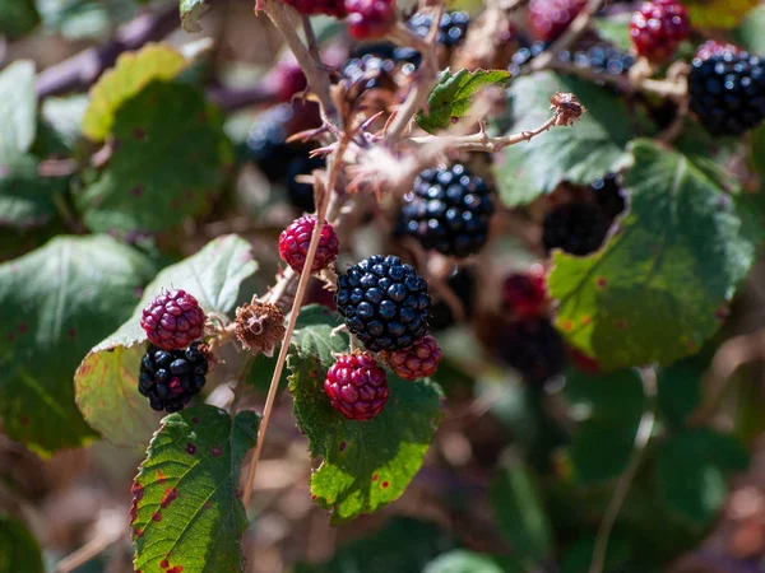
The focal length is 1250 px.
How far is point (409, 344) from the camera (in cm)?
21.8
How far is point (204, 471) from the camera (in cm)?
22.6
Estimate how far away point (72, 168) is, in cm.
30.0
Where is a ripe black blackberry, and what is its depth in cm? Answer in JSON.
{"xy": [384, 303], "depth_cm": 21.2}
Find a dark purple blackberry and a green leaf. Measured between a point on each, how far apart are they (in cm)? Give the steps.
Dark purple blackberry: pixel (449, 210), depth ≈ 25.9 cm
Green leaf: pixel (658, 268), depth ≈ 25.9 cm
Offset across the image ≈ 4.5 cm
Depth offset = 25.9 − 25.9 = 0.0 cm
Distance = √(offset across the image² + depth offset²) = √(4.5² + 0.0²) = 4.5 cm
